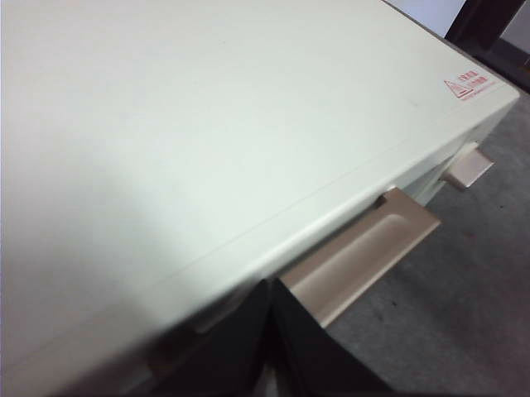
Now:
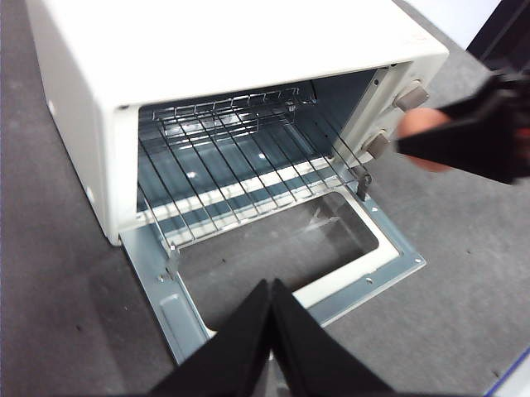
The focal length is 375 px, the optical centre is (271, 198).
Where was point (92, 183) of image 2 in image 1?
out of view
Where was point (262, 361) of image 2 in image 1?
on the gripper
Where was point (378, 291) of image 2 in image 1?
out of view
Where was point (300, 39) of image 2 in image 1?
[298, 137]
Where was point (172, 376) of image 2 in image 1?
on the gripper
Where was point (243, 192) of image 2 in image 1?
hidden
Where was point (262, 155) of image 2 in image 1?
hidden
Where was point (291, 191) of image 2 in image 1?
hidden
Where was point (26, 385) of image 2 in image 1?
out of view
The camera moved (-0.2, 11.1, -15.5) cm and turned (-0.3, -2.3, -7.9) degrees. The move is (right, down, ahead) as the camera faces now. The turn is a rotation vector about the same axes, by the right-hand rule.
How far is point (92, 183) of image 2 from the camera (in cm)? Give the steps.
Match in image 1: out of view, so can't triangulate
Estimated depth ≈ 32.4 cm
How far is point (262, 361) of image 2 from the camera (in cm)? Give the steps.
Match in image 1: it moves with the camera, so can't triangulate
Estimated depth ≈ 9.9 cm
